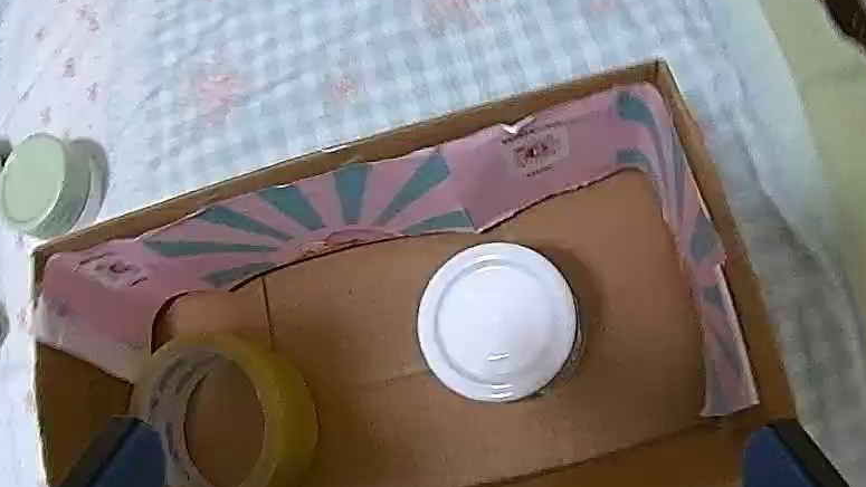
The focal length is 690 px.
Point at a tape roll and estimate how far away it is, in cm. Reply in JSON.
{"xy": [236, 428], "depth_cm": 35.4}
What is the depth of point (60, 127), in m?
0.450
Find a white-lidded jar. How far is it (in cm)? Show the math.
Pixel: (498, 322)
Edge pixels: (417, 322), (579, 322)
Size in pixels = 579 - 417 = 162 px
Real size ≈ 7.0 cm
Distance = focal length · real size / size in pixels = 690 · 7.0 / 162 = 29.8 cm
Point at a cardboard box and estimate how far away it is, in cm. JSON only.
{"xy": [755, 361], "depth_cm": 22.6}
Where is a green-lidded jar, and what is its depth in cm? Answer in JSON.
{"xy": [51, 182], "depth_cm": 39.0}
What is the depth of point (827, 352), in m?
0.296
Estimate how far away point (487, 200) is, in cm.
32.6
